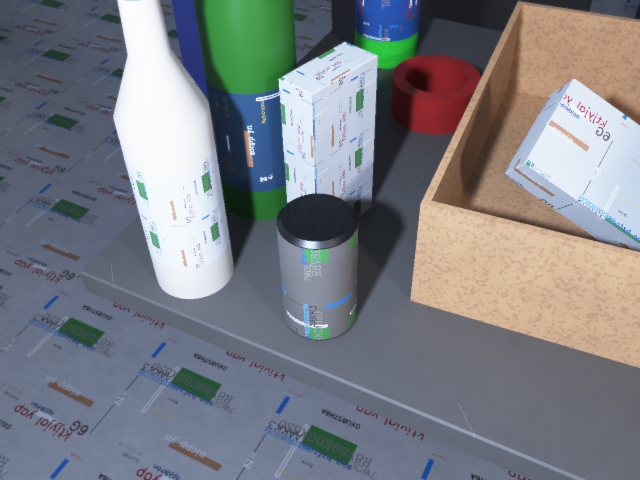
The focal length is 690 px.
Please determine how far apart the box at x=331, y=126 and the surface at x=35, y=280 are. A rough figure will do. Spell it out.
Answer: One hundred eighteen centimetres
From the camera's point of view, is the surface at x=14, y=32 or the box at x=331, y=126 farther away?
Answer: The surface at x=14, y=32
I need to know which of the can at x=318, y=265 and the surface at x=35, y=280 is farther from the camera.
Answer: The surface at x=35, y=280
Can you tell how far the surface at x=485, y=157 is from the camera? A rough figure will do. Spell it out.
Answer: Eighty centimetres
